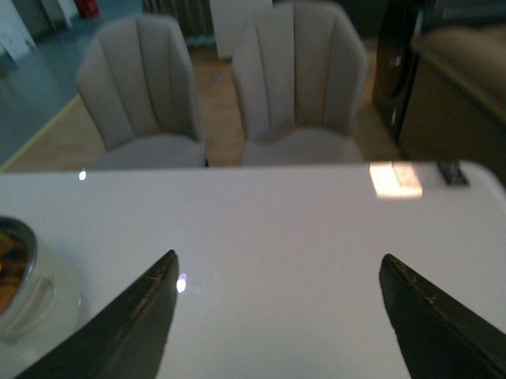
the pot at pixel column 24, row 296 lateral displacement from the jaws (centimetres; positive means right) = -26.9
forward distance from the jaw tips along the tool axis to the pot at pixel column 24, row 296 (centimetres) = 17.1
